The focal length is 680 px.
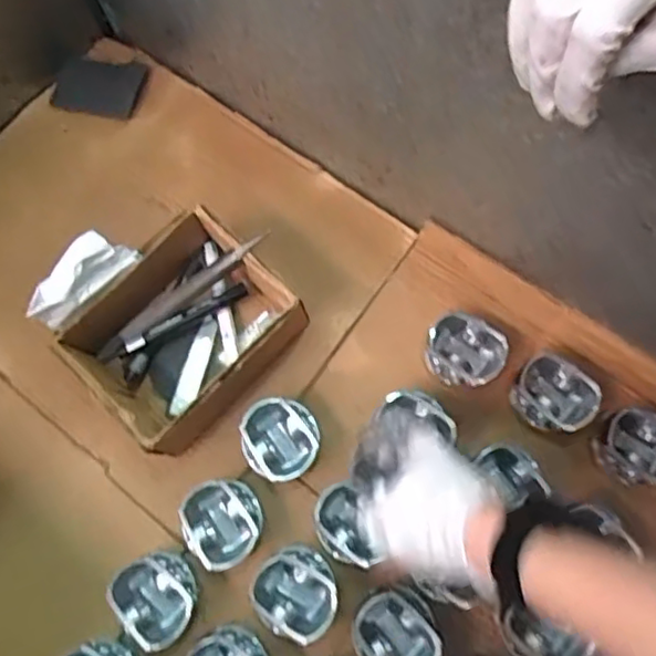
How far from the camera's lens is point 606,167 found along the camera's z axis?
45.1 cm

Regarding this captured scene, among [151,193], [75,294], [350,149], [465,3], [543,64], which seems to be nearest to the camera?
[543,64]

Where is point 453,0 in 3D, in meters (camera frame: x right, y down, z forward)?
(0.080, -0.210, 0.414)

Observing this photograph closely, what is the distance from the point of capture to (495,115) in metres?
0.480

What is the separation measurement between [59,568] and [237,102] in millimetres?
529

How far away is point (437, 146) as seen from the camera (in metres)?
0.570

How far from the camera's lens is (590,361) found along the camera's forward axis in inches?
27.49

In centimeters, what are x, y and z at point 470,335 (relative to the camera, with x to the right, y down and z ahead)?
(14.6, 0.5, 69.2)

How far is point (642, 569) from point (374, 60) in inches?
15.41

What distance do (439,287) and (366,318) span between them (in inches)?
3.42

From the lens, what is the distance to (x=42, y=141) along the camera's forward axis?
78.4 cm

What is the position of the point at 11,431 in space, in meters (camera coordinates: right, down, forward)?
(-0.316, 0.100, 0.695)

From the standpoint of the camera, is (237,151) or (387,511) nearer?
(387,511)

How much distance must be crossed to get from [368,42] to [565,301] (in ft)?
1.064

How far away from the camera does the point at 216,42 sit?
26.80 inches

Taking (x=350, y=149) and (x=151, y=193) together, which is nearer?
(x=350, y=149)

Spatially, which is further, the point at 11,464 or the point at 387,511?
the point at 11,464

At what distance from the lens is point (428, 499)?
18.27 inches

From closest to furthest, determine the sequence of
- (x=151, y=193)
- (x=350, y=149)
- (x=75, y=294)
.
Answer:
(x=75, y=294)
(x=350, y=149)
(x=151, y=193)

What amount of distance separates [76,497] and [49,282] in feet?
0.749

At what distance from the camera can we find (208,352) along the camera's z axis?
0.704m

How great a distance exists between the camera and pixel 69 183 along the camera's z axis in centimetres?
77.2

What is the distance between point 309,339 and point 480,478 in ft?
1.036
